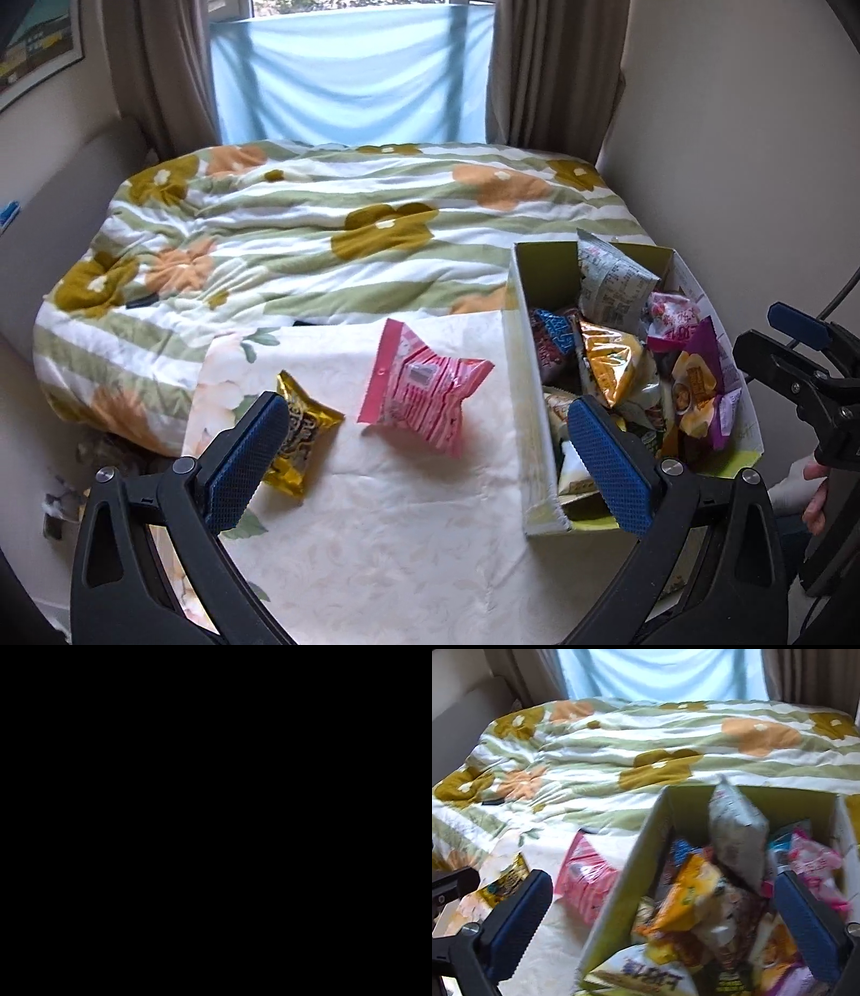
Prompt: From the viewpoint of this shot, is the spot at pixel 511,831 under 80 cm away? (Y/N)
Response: Y

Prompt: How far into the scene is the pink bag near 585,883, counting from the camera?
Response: 37.4 cm

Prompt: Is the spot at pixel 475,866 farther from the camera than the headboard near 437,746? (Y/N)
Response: N

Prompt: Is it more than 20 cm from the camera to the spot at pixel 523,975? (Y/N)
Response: Y

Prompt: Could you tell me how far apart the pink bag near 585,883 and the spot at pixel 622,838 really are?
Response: 15.7 cm

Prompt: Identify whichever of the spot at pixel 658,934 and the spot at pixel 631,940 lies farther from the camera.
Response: the spot at pixel 631,940

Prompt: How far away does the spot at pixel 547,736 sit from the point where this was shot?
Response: 127.2 cm

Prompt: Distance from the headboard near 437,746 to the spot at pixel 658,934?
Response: 152.4 cm

